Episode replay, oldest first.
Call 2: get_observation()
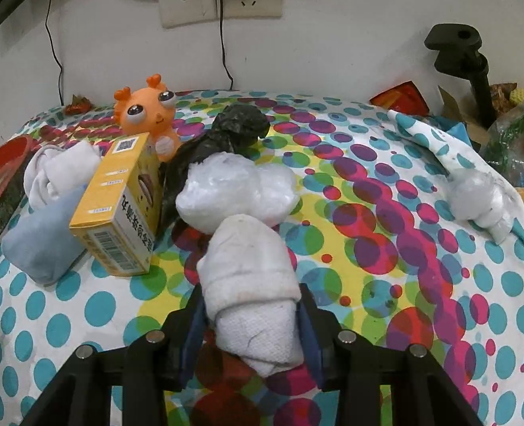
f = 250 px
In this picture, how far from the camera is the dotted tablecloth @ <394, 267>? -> ~136 mm
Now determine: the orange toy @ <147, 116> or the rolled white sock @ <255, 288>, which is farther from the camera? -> the orange toy
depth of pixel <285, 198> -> ~137 mm
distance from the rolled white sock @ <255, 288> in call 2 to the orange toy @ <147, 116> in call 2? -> ~161 mm
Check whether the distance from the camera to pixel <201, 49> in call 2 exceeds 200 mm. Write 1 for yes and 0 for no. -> 1
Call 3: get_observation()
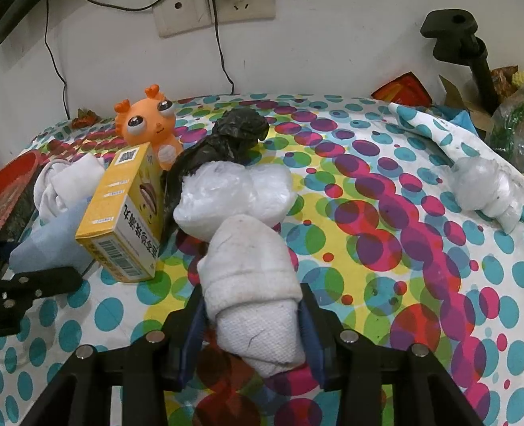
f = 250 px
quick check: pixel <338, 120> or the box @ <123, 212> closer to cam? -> the box @ <123, 212>
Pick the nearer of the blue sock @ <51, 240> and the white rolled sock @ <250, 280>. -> the white rolled sock
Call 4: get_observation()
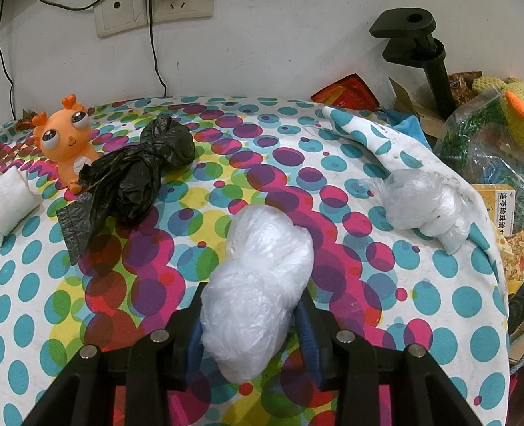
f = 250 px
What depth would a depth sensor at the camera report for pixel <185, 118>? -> ~262 mm
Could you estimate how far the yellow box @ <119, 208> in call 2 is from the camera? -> ~109 mm
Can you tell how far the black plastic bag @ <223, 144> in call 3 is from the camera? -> ~176 mm
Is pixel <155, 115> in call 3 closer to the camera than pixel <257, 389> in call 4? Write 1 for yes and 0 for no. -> 0
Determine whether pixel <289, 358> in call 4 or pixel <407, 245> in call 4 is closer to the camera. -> pixel <289, 358> in call 4
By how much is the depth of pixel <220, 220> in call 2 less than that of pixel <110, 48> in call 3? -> 162 mm
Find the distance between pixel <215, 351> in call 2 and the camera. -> ~107 mm
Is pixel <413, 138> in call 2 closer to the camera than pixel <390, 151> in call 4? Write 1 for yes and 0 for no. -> 0
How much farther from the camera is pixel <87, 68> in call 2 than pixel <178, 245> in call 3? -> 148 mm
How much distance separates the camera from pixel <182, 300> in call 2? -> ~126 mm
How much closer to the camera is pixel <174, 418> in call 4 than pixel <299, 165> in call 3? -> 127 mm
